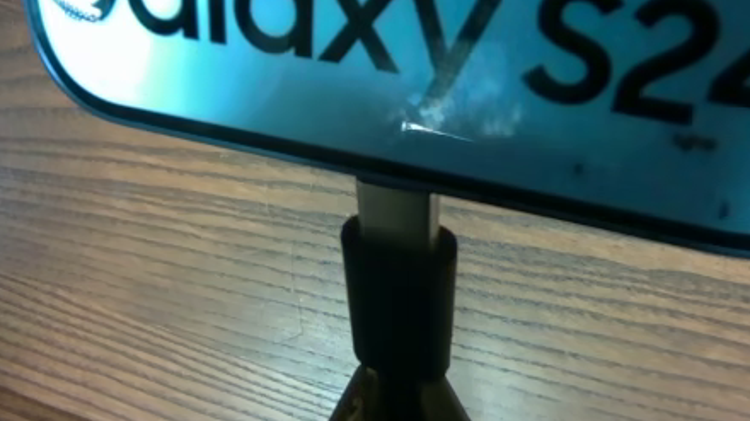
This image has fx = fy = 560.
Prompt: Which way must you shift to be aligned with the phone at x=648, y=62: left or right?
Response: right

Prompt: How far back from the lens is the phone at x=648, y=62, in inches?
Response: 1.6

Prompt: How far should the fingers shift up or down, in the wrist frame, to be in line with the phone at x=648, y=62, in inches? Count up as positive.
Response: +2.5

